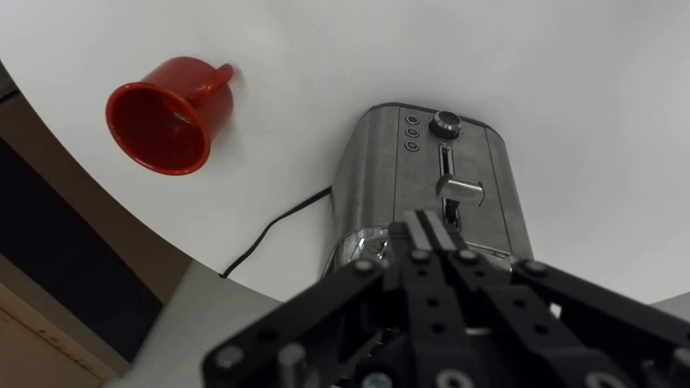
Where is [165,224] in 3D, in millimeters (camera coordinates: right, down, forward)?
(-250, 41, 546)

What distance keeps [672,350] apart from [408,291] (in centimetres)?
6.1

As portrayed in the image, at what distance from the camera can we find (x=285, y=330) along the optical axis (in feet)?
0.309

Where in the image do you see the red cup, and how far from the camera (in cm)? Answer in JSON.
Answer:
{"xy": [173, 113], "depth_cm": 40.6}

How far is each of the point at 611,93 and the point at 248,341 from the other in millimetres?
392

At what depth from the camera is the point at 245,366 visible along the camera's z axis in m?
0.083

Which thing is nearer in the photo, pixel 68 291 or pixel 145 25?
pixel 145 25

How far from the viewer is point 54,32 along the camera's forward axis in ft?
1.266

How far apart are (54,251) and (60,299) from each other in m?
0.088

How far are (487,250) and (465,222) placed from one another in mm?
25

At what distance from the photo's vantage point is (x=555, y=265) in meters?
0.501

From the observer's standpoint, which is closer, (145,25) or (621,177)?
(145,25)

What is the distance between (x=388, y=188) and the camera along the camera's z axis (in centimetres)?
29.0

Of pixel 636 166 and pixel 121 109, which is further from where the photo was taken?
pixel 636 166

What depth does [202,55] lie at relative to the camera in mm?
383

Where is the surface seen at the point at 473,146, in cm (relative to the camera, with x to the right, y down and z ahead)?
(10.9, -4.2, 34.2)

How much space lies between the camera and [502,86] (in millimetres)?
364

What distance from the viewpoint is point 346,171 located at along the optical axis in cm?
36.1
